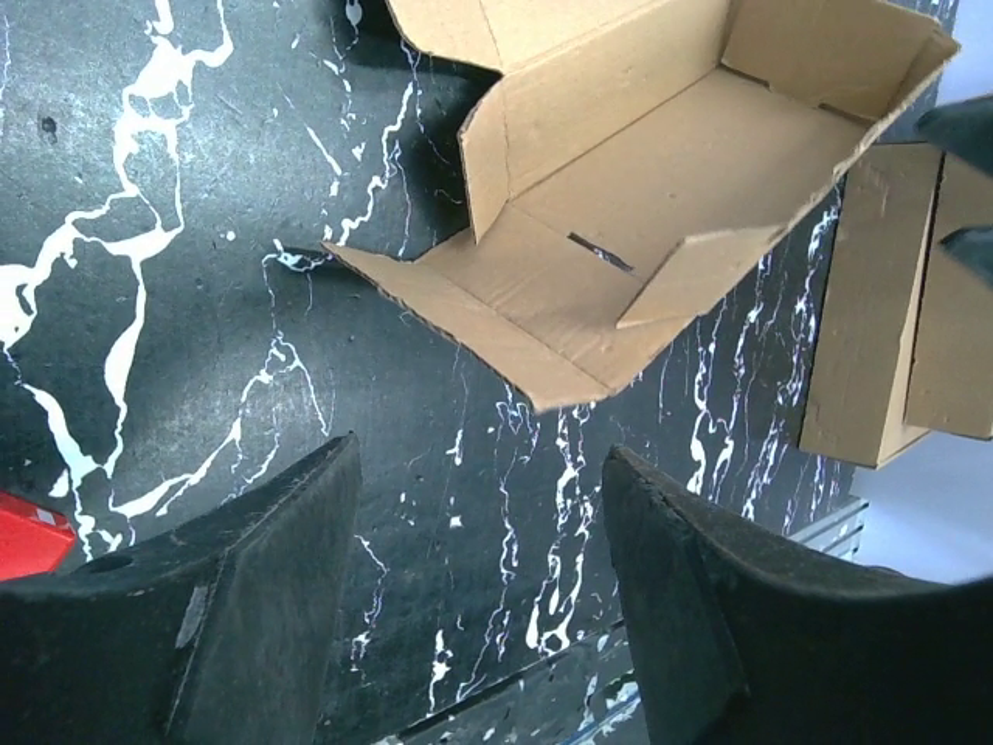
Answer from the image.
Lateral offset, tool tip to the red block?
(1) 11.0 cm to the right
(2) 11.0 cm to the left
2
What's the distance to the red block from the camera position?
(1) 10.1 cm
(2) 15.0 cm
2
